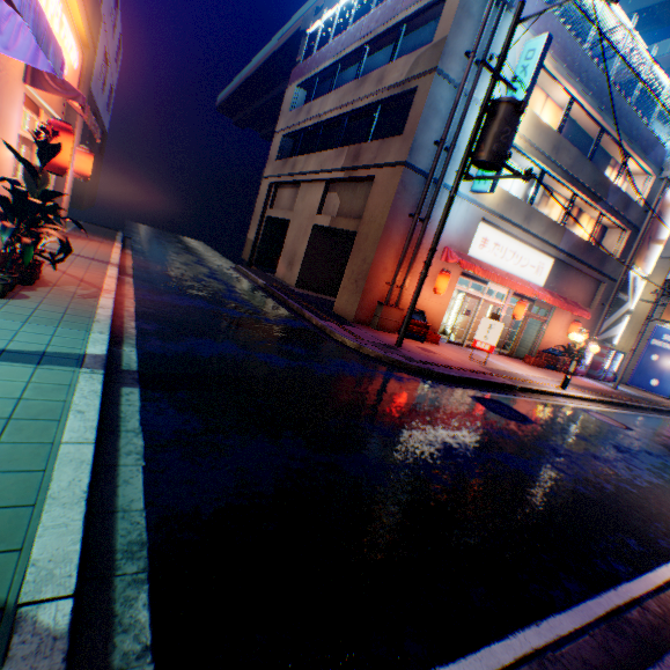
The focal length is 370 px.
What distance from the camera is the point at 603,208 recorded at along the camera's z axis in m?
18.4

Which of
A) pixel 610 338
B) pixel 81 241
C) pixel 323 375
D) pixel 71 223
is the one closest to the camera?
pixel 323 375

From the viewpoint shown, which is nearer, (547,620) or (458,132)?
(547,620)

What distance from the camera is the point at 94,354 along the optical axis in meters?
4.56

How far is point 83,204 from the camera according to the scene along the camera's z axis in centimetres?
2309

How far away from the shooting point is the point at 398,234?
43.7 ft

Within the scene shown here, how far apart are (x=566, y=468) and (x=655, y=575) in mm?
2503

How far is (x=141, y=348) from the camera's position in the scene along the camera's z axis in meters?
5.74

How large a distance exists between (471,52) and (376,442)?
43.7ft

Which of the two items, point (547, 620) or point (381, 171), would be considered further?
point (381, 171)

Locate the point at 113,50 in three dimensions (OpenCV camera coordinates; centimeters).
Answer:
(-1316, -1697, 2217)

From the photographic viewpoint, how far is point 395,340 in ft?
41.7

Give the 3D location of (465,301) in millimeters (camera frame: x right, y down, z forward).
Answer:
(6512, -1679, 18321)

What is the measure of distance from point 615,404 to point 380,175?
13728 millimetres

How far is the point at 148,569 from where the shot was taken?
236 centimetres

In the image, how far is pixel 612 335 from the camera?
74.2 ft

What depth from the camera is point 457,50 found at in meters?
12.1

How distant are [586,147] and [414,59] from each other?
10709 millimetres

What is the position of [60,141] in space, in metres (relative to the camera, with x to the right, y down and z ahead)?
(-5.11, -3.61, 6.97)

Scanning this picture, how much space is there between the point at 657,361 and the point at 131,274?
30.7 m

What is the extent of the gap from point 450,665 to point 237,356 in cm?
533

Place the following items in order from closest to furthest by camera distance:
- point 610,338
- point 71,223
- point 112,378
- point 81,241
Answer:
1. point 112,378
2. point 81,241
3. point 71,223
4. point 610,338

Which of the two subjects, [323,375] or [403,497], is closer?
[403,497]
